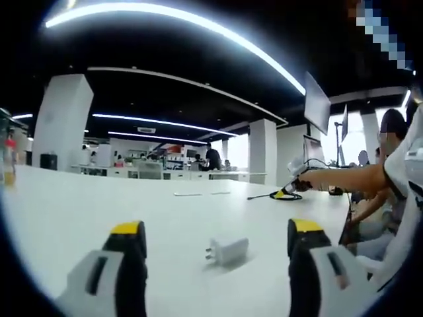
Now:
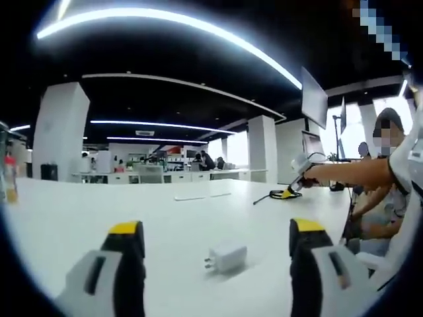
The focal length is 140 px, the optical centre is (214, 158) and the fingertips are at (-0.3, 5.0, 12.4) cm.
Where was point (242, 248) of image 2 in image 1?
[244, 239]
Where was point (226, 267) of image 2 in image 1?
[227, 258]
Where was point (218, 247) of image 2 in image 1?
[220, 237]
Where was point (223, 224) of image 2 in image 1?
[223, 220]
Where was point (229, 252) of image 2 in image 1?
[230, 243]
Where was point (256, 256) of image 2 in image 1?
[256, 249]
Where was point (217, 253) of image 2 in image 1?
[218, 243]
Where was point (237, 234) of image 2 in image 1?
[237, 229]
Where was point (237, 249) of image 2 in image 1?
[238, 241]
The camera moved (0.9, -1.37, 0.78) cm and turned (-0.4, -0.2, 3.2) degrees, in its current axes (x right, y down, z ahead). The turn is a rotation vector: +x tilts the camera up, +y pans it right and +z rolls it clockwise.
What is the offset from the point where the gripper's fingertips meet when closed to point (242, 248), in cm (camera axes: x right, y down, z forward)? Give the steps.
In image 1: (244, 239)
Lens distortion: too large to triangulate
Depth ≈ 16.5 cm
Right of the camera ≈ 4.1 cm
Down from the camera ≈ 12.8 cm
From the fingertips = (right, down, depth) − fingertips = (4.1, 12.8, 16.5) − (-0.3, 5.0, 12.4) = (4.4, 7.8, 4.1) cm
Between the fingers? no
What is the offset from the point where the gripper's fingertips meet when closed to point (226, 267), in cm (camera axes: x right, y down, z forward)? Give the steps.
In image 1: (227, 258)
Lens distortion: too large to triangulate
Depth ≈ 14.9 cm
Right of the camera ≈ 1.7 cm
Down from the camera ≈ 15.1 cm
From the fingertips = (right, down, depth) − fingertips = (1.7, 15.1, 14.9) − (-0.3, 5.0, 12.4) = (2.0, 10.1, 2.5) cm
Between the fingers? no
